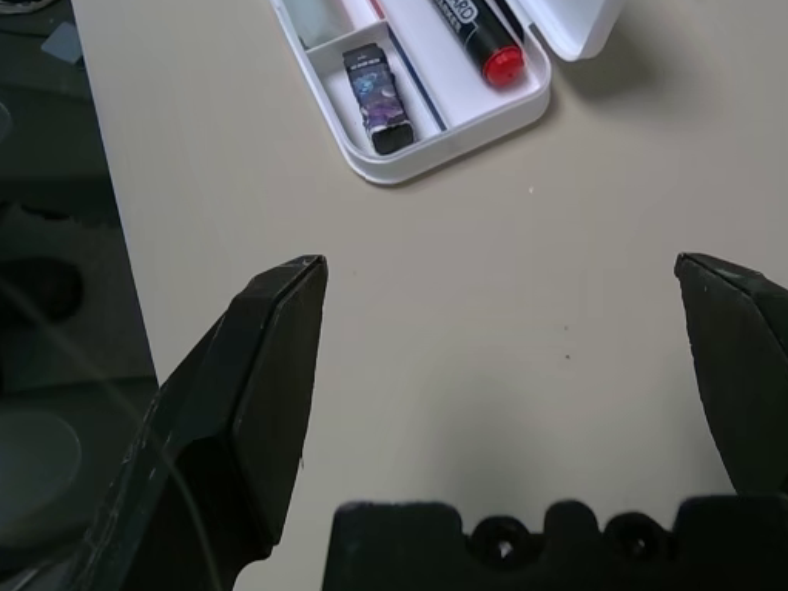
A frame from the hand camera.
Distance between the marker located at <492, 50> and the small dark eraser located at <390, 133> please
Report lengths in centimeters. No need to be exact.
5 cm
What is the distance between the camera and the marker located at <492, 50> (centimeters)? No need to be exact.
24 cm
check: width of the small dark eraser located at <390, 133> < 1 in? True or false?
True
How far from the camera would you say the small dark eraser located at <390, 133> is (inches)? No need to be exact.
9 in
